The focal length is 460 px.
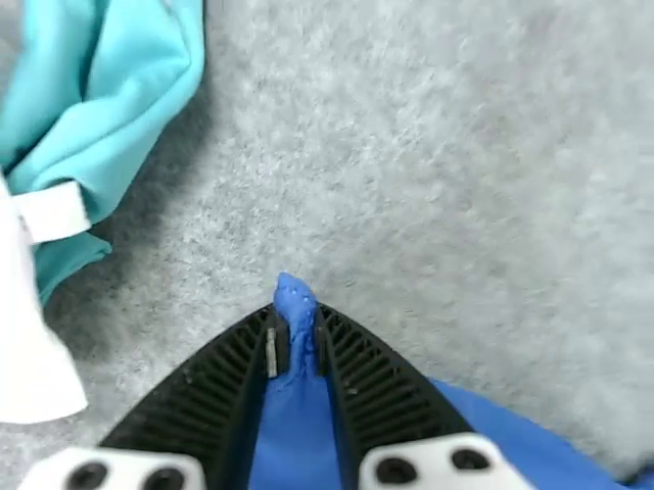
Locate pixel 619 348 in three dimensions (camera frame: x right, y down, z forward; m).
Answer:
(0.139, 0.050, 0.214)

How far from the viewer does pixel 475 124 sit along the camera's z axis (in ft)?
0.623

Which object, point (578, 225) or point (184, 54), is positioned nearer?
point (184, 54)

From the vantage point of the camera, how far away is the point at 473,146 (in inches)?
7.53

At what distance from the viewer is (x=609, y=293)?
0.211 metres

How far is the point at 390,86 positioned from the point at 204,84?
70mm

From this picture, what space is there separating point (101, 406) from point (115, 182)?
0.090 meters

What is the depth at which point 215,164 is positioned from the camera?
0.565ft

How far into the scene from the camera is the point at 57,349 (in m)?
0.129

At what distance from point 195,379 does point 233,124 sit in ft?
0.337

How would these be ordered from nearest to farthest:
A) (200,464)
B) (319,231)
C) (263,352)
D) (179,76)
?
(200,464), (263,352), (179,76), (319,231)

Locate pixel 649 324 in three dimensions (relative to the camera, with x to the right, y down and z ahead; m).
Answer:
(0.154, 0.039, 0.214)

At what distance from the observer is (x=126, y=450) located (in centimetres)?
7.8

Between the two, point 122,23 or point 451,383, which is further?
point 451,383

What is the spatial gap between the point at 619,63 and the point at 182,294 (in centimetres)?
20.4

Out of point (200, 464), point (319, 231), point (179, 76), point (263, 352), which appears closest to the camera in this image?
point (200, 464)

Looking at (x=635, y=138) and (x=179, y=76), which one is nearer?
(x=179, y=76)

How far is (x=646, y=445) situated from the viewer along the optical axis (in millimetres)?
223

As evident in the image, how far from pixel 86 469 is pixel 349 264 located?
0.418 feet

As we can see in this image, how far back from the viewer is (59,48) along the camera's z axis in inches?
5.28

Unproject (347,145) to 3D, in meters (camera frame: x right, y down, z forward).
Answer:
(0.013, -0.036, 0.181)

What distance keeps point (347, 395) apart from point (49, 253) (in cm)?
10.6

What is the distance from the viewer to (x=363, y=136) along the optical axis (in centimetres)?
18.2
